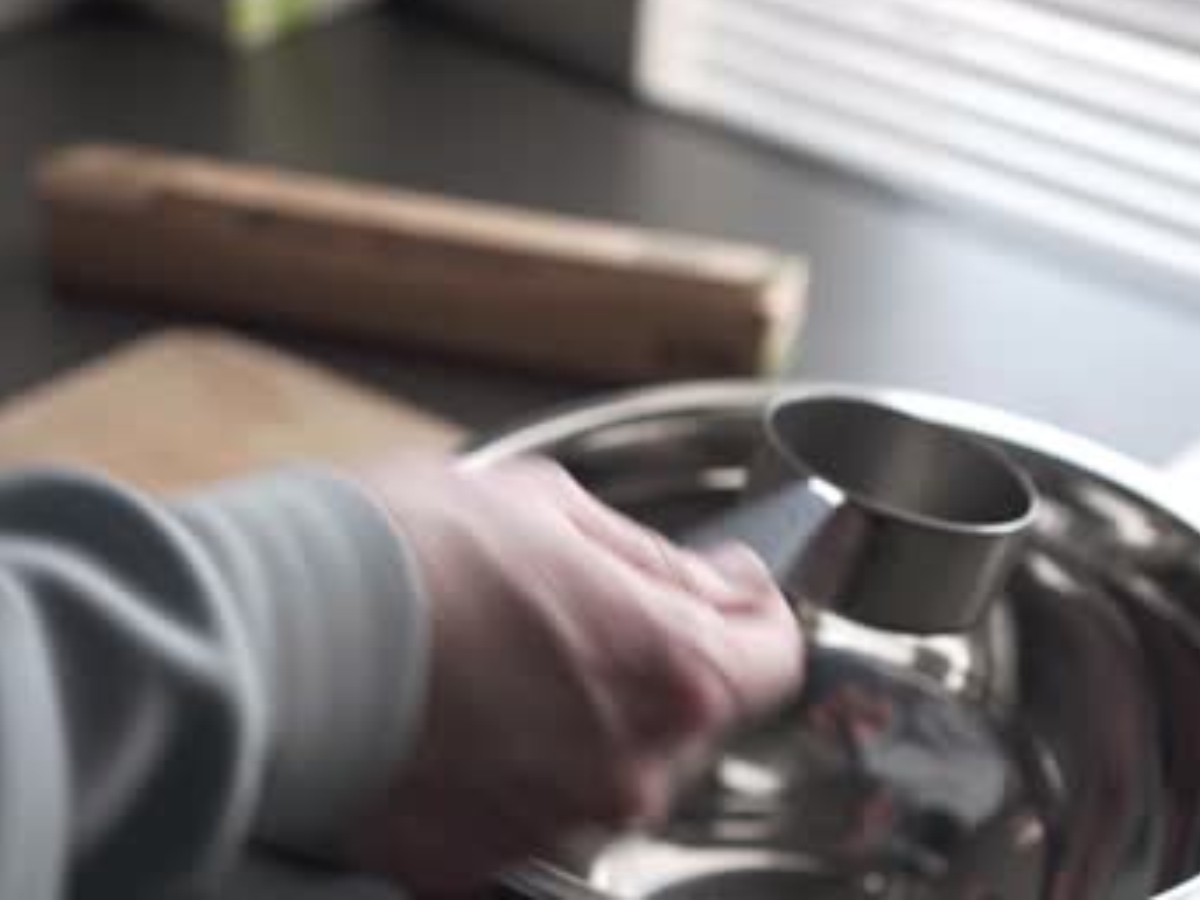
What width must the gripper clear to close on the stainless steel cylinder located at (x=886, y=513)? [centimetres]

8 centimetres.

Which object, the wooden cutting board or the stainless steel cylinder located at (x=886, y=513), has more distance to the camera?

The wooden cutting board.

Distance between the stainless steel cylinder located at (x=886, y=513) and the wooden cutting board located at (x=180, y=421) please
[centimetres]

28 centimetres.

